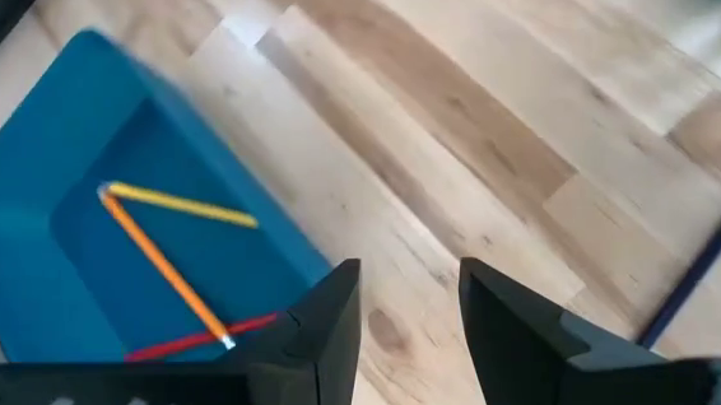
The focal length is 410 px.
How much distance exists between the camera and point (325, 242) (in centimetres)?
28.1

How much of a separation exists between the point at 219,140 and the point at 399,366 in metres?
0.201

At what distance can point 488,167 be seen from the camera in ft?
0.830

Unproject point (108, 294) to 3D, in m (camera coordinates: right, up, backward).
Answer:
(-0.201, -0.074, -0.334)

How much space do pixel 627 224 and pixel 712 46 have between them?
0.364 ft

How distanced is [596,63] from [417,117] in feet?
0.367

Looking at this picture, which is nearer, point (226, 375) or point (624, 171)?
point (226, 375)

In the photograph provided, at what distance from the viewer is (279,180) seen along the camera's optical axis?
11.71 inches

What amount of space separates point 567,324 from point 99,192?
378 millimetres

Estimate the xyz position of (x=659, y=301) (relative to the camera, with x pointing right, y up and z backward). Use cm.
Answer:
(16.4, -5.4, -21.8)

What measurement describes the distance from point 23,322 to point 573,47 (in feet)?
1.319

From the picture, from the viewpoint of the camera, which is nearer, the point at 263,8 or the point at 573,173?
the point at 573,173

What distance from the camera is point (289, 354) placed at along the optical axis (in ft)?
0.193

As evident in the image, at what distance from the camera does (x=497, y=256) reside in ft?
0.807

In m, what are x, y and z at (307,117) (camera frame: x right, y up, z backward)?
(-0.037, 0.060, -0.296)

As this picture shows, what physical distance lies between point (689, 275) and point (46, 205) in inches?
18.24

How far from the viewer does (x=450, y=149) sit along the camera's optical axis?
261 millimetres

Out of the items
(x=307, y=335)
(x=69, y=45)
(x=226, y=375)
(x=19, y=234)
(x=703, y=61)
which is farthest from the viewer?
(x=19, y=234)

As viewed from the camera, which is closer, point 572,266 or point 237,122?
point 572,266

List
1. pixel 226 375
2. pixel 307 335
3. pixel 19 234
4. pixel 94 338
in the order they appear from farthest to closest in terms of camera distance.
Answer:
pixel 19 234, pixel 94 338, pixel 307 335, pixel 226 375

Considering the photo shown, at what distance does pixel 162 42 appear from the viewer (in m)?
0.346

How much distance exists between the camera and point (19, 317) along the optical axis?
0.939ft

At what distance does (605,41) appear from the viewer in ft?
0.787
